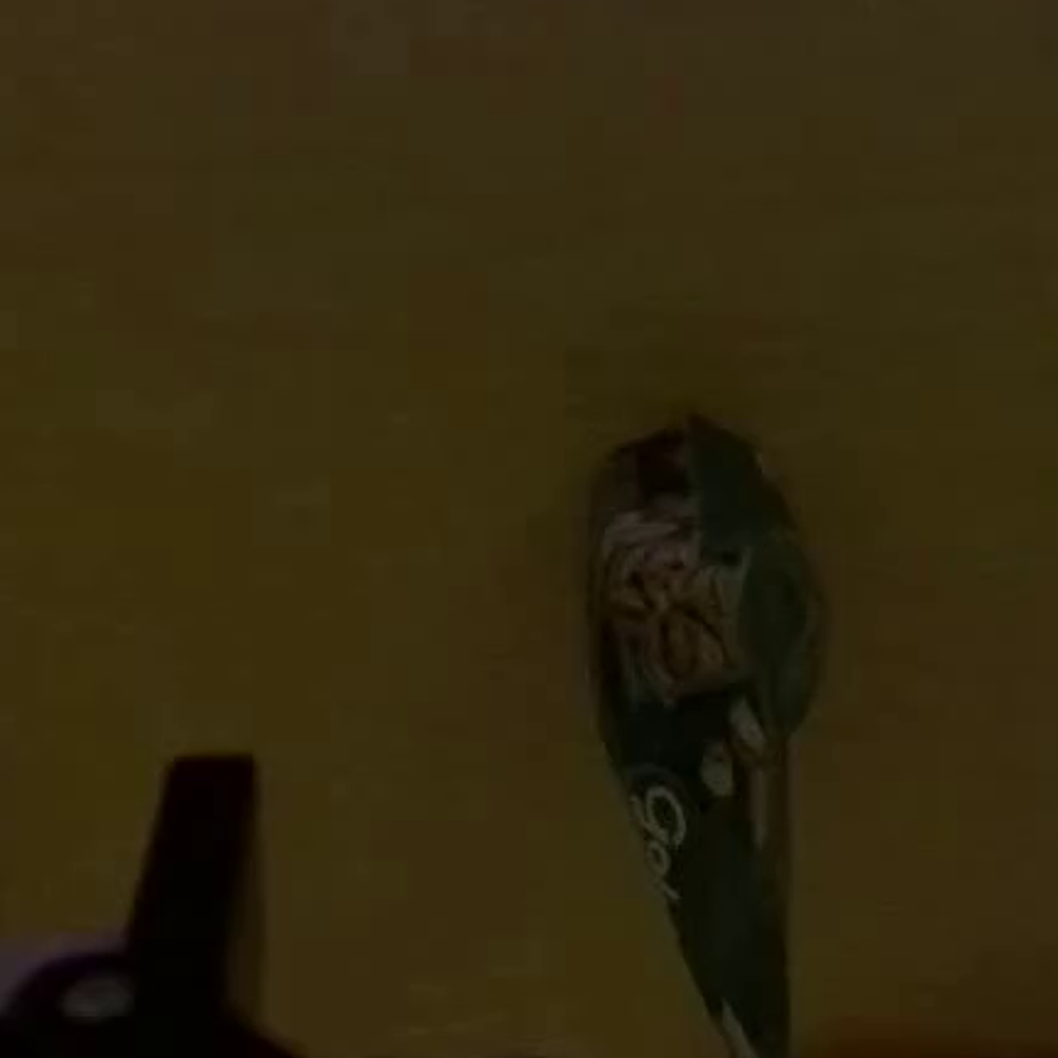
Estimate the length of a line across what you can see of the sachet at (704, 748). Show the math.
Physical size ≈ 16.8 cm
Edges: (704, 420), (704, 1007)
Size in the image = 1007 - 420 = 587 px
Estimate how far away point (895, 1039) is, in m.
0.631
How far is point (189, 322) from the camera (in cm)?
52.4
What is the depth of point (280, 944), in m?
0.623
